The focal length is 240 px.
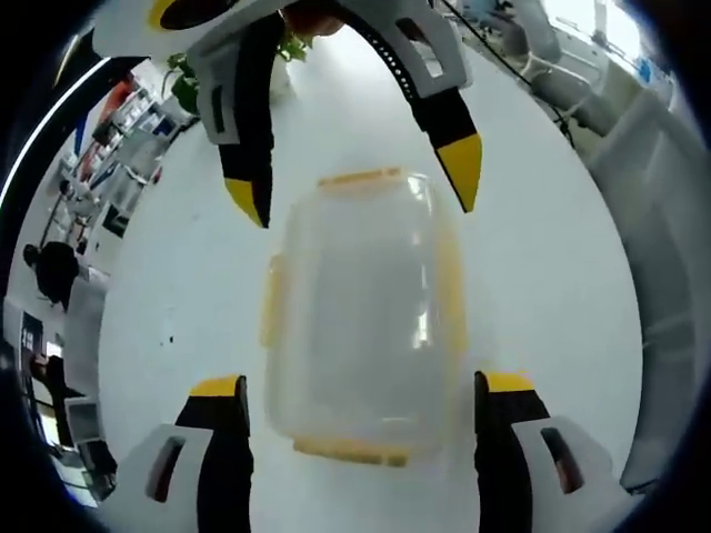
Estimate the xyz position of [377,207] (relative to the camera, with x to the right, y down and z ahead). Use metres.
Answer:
(0.016, -0.061, 0.233)

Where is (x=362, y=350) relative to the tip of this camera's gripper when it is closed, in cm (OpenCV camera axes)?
(0.3, 1.7, 5.9)

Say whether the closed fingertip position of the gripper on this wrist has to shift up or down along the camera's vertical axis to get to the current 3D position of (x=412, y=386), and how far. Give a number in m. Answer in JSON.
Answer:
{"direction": "down", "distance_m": 0.042}

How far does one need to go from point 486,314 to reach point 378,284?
9.5 cm

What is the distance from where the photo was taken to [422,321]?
0.180 meters

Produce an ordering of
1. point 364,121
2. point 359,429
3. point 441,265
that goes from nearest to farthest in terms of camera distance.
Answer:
point 359,429
point 441,265
point 364,121

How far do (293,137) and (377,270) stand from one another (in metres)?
0.279

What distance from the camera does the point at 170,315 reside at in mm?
265

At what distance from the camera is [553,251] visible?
0.545 feet

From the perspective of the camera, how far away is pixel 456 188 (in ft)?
0.356

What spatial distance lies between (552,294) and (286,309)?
9.70 inches

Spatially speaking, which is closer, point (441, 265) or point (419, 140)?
point (441, 265)

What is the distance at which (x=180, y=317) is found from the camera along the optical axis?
0.257 m

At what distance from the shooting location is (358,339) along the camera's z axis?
18.8cm

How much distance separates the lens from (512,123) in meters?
0.234

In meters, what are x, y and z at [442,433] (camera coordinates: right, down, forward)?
(0.062, 0.128, 0.141)

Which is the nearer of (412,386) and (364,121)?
(412,386)

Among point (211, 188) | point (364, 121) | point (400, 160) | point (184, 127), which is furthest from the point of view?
point (184, 127)

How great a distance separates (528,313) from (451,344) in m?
0.072

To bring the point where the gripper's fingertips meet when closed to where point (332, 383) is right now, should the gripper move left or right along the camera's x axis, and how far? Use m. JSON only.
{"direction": "left", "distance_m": 0.021}

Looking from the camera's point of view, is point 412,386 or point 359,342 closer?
point 412,386

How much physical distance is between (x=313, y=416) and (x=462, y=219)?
22.2 centimetres

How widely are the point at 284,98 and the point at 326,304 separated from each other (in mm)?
509

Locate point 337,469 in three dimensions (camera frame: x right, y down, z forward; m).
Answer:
(-0.021, 0.172, 0.146)

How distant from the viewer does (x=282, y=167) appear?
1.003 ft

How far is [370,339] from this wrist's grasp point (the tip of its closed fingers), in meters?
0.063

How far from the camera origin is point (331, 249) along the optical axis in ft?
0.747
